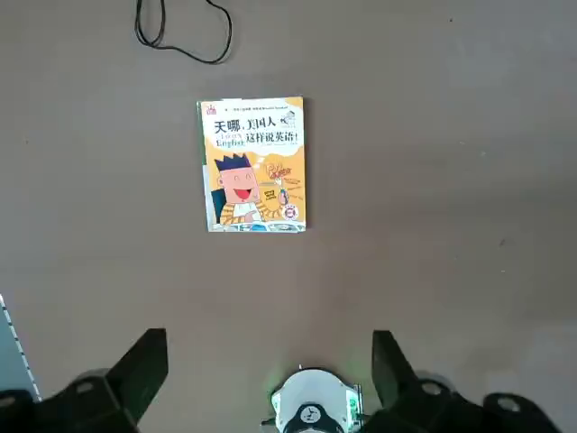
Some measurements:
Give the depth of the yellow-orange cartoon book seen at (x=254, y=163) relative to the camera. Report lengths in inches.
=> 24 inches
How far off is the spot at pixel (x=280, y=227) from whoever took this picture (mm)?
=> 650 millimetres
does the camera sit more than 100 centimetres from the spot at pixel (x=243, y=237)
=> nope
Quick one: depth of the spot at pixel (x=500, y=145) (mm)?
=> 602 millimetres
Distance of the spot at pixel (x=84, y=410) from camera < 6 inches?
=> yep
